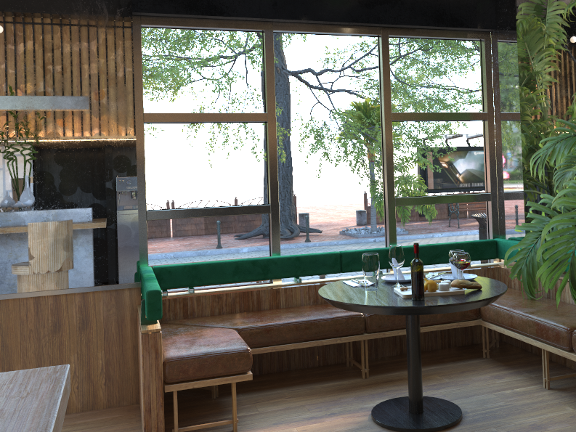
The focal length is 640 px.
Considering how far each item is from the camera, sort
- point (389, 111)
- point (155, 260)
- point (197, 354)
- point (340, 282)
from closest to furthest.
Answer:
1. point (197, 354)
2. point (340, 282)
3. point (155, 260)
4. point (389, 111)

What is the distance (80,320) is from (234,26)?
2319 millimetres

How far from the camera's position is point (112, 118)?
4.27 m

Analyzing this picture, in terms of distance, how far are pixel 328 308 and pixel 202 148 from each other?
150cm

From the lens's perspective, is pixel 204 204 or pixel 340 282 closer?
pixel 340 282

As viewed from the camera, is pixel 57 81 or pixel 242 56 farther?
pixel 242 56

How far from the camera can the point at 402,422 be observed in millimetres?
3680

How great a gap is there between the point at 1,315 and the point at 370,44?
327 centimetres

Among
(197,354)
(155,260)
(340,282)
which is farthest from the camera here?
(155,260)

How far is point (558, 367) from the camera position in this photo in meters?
4.53

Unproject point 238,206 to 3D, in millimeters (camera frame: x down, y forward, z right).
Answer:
(-74, 4884, -365)

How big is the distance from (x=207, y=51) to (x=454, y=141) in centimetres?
218

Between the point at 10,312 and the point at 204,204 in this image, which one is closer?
the point at 10,312

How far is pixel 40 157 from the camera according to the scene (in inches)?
164

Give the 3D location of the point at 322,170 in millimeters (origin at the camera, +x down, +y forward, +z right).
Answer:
(-363, 5093, 270)

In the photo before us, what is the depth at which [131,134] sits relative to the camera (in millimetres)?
4301

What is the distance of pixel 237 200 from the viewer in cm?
494

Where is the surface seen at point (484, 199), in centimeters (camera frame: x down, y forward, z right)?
(-14, 540, 168)

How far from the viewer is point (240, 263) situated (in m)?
4.76

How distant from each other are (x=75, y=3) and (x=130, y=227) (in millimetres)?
1478

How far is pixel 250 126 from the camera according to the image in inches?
194

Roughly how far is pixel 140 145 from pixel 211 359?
1738mm

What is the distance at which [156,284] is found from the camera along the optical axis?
3800 millimetres
